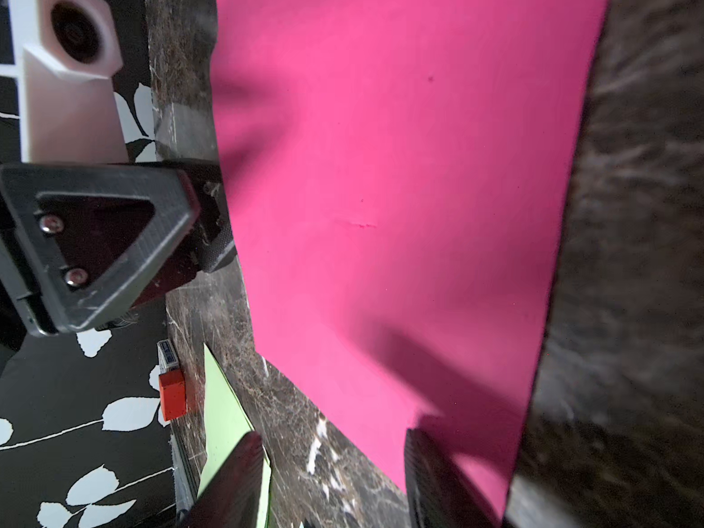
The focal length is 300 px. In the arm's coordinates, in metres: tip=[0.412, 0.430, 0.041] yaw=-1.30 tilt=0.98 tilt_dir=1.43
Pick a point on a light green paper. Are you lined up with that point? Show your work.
Light green paper: at (225, 431)
Spot straight below the gripper: (378, 418)
Gap right in the picture: about -0.190 m
Gap up in the picture: about -0.108 m
Picture right, in the arm's axes = (cos(yaw), sin(yaw)) = (cos(-1.30), sin(-1.30)) = (0.267, -0.964)
Picture up, in the arm's axes = (-sin(yaw), cos(yaw)) = (0.964, 0.267)
Move = gap right * picture right + gap up * picture up = -0.190 * (0.267, -0.964) + (-0.108) * (0.964, 0.267) = (-0.155, 0.154) m
Target = tip + move = (0.412, 0.430) + (-0.155, 0.154) = (0.257, 0.584) m
Distance to move = sqrt((-0.155)^2 + 0.154^2) = 0.218 m
Lined up (within 0.02 m)? 0.218 >= 0.02, so no
